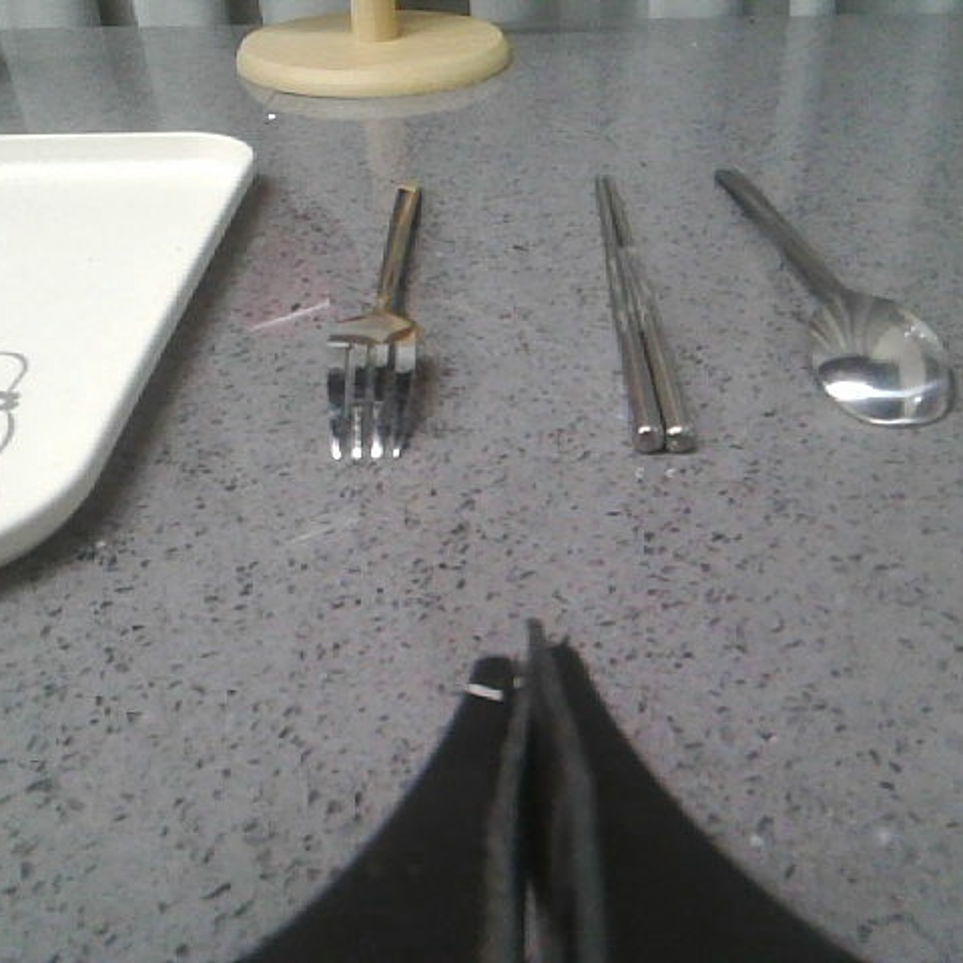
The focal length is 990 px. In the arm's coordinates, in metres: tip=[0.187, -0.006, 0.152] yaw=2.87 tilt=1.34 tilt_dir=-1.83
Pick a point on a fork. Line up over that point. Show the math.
Fork: pixel (370, 346)
Spot straight below the gripper: (559, 943)
Gap right in the image ≈ -0.045 m
Gap up in the image ≈ 0.157 m
Image right, in the arm's axes = (cos(yaw), sin(yaw)) = (cos(2.87), sin(2.87)) = (-0.963, 0.268)
Image up, in the arm's axes = (-sin(yaw), cos(yaw)) = (-0.268, -0.963)
Move = gap right × image right + gap up × image up = -0.045 × (-0.963, 0.268) + 0.157 × (-0.268, -0.963) = (0.001, -0.163) m
Goal = tip + move = (0.187, -0.006) + (0.001, -0.163) = (0.188, -0.169) m
Distance to move = √(0.001² + (-0.163)²) = 0.163 m
Lined up already (within 0.02 m)? 0.163 ≥ 0.02, so no
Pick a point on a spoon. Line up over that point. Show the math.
Spoon: pixel (883, 366)
Spot straight below the gripper: (559, 943)
Gap right in the image ≈ 0.093 m
Gap up in the image ≈ 0.161 m
Image right, in the arm's axes = (cos(yaw), sin(yaw)) = (cos(2.87), sin(2.87)) = (-0.963, 0.268)
Image up, in the arm's axes = (-sin(yaw), cos(yaw)) = (-0.268, -0.963)
Move = gap right × image right + gap up × image up = 0.093 × (-0.963, 0.268) + 0.161 × (-0.268, -0.963) = (-0.133, -0.130) m
Goal = tip + move = (0.187, -0.006) + (-0.133, -0.130) = (0.054, -0.136) m
Distance to move = √((-0.133)² + (-0.130)²) = 0.186 m
Lined up already (within 0.02 m)? 0.186 ≥ 0.02, so no
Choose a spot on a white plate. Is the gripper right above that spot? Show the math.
White plate: pixel (45, 259)
Spot straight below the gripper: (559, 943)
Gap right in the image ≈ -0.164 m
Gap up in the image ≈ 0.235 m
Image right, in the arm's axes = (cos(yaw), sin(yaw)) = (cos(2.87), sin(2.87)) = (-0.963, 0.268)
Image up, in the arm's axes = (-sin(yaw), cos(yaw)) = (-0.268, -0.963)
Move = gap right × image right + gap up × image up = -0.164 × (-0.963, 0.268) + 0.235 × (-0.268, -0.963) = (0.095, -0.270) m
Goal = tip + move = (0.187, -0.006) + (0.095, -0.270) = (0.282, -0.276) m
Distance to move = √(0.095² + (-0.270)²) = 0.286 m
Lined up (within 0.02 m)? 0.286 ≥ 0.02, so no
